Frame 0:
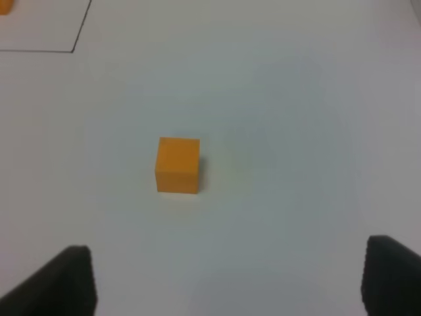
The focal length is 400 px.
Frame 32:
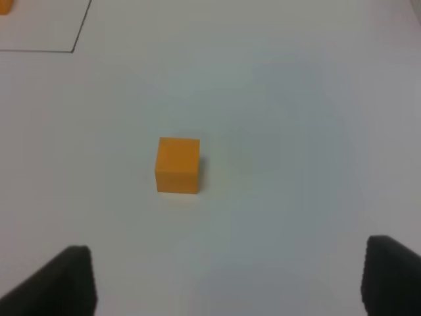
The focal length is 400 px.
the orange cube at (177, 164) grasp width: 4 cm
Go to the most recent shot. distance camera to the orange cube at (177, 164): 38 cm
